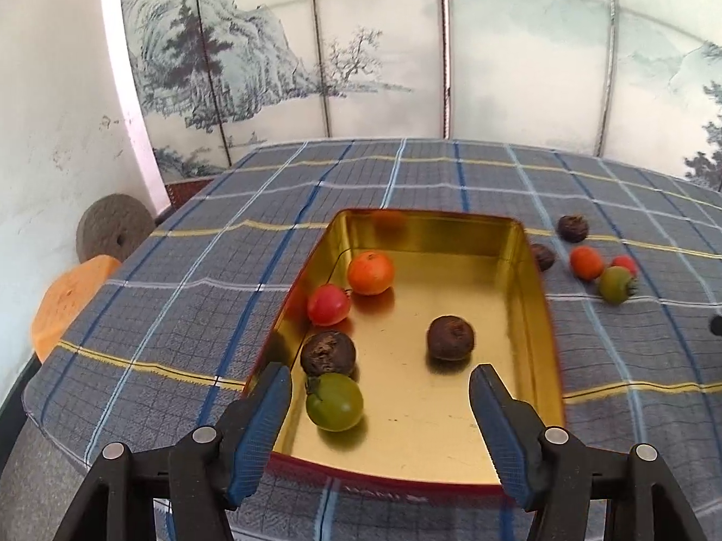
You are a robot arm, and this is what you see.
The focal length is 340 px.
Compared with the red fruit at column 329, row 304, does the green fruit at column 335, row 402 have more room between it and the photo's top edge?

yes

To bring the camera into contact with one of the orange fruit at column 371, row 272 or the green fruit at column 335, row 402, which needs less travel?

the green fruit

